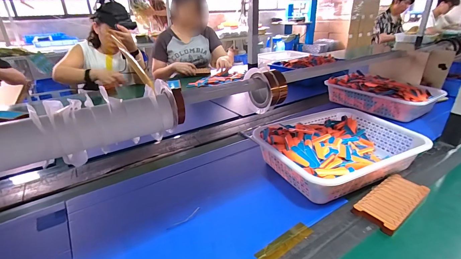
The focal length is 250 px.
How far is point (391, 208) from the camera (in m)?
0.497
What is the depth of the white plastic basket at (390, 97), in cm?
96.4
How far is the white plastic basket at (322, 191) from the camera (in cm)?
63.3
